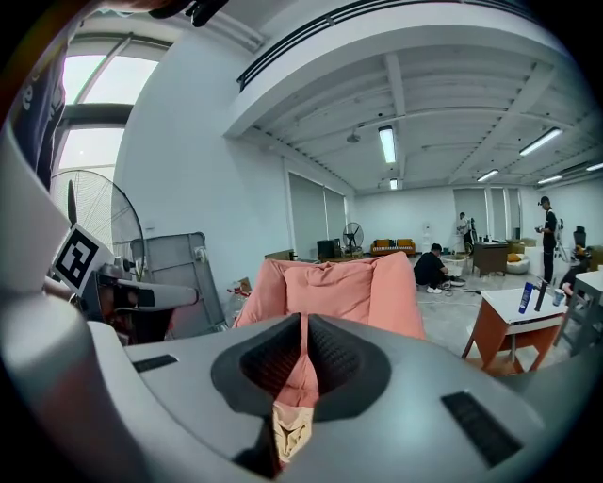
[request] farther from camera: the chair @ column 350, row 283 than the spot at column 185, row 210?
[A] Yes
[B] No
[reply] [B]
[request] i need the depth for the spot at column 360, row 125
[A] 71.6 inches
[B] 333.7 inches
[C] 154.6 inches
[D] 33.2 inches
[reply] [A]
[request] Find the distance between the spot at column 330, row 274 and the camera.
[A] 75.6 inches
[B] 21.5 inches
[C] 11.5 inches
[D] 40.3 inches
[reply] [B]
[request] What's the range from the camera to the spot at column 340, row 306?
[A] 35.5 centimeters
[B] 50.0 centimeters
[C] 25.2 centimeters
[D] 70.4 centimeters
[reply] [B]
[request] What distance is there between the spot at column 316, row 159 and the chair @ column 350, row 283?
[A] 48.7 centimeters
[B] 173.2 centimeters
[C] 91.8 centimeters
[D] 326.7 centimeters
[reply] [D]
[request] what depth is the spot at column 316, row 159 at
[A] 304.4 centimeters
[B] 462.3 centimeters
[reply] [A]
